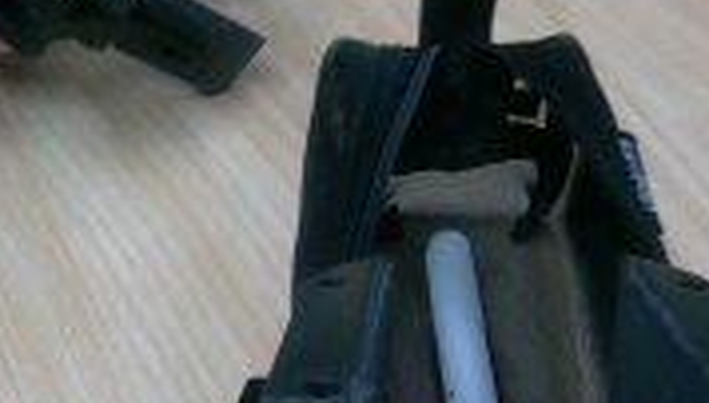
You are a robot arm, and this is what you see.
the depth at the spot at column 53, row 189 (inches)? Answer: 10.4in, roughly.
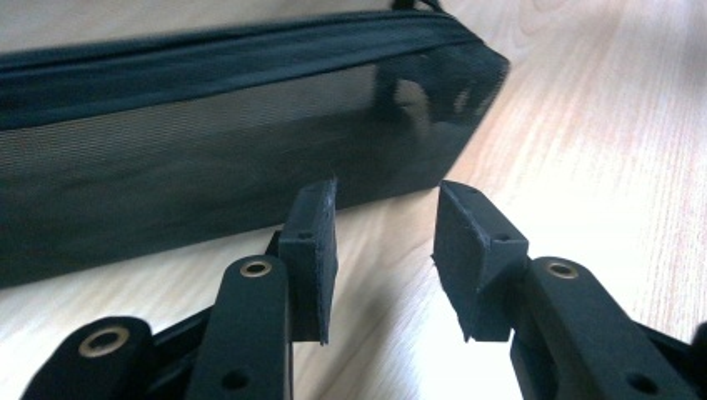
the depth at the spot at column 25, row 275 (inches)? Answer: 4.6in, roughly.
